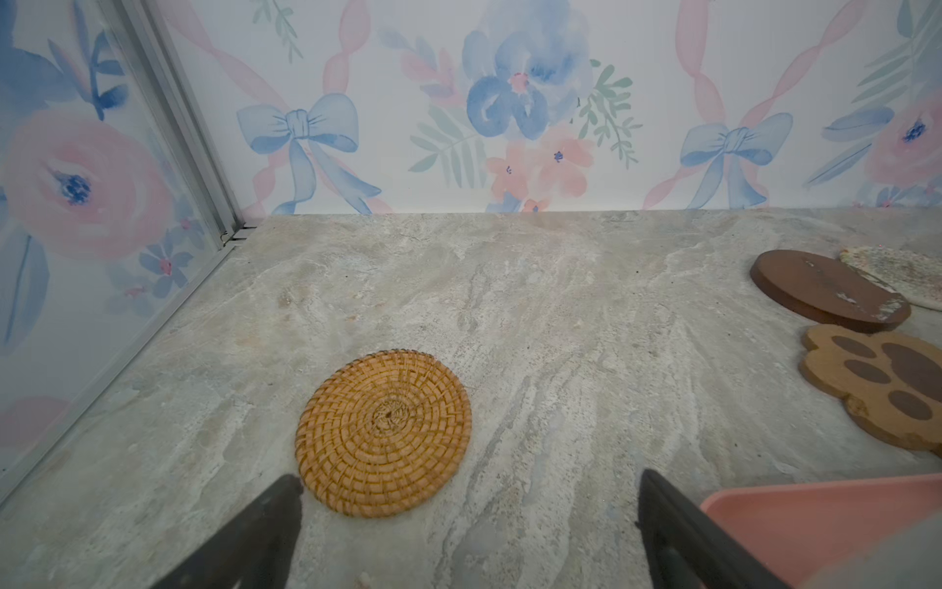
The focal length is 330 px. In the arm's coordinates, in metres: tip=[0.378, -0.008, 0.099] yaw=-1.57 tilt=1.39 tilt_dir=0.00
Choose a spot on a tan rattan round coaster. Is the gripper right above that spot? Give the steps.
Tan rattan round coaster: pixel (384, 428)
Where the gripper would land: (467, 587)
Offset right in the picture ≈ -0.051 m
Offset up in the picture ≈ 0.073 m
Picture right, in the arm's axes = (cos(yaw), sin(yaw)) = (cos(-1.57), sin(-1.57)) = (0.001, -1.000)
Picture up, in the arm's axes = (-sin(yaw), cos(yaw)) = (1.000, 0.001)
Move = offset right × picture right + offset up × picture up = -0.051 × (0.001, -1.000) + 0.073 × (1.000, 0.001) = (0.073, 0.051) m
Target = tip + move = (0.378, -0.008) + (0.073, 0.051) = (0.451, 0.043) m
Distance to move = √(0.073² + 0.051²) = 0.089 m
Lined up (within 0.02 m)? 0.089 ≥ 0.02, so no
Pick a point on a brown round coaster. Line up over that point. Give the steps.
Brown round coaster: pixel (832, 293)
Where the gripper would land: (467, 587)
Offset right in the picture ≈ 0.324 m
Offset up in the picture ≈ 0.188 m
Picture right, in the arm's axes = (cos(yaw), sin(yaw)) = (cos(-1.57), sin(-1.57)) = (0.001, -1.000)
Picture up, in the arm's axes = (-sin(yaw), cos(yaw)) = (1.000, 0.001)
Move = offset right × picture right + offset up × picture up = 0.324 × (0.001, -1.000) + 0.188 × (1.000, 0.001) = (0.188, -0.324) m
Target = tip + move = (0.378, -0.008) + (0.188, -0.324) = (0.566, -0.332) m
Distance to move = √(0.188² + (-0.324)²) = 0.375 m
Lined up before the move (within 0.02 m)? 0.375 ≥ 0.02, so no
